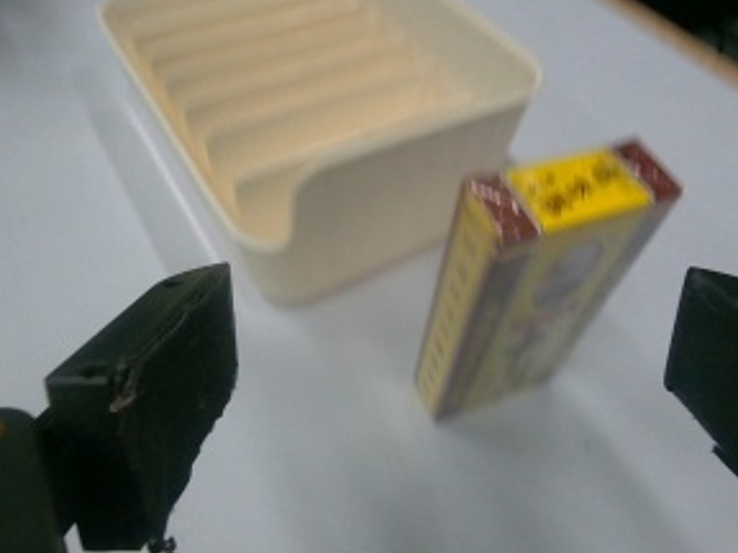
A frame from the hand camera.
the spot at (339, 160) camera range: 191 mm.
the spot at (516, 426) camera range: 234 mm.
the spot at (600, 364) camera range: 253 mm.
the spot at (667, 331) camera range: 265 mm.
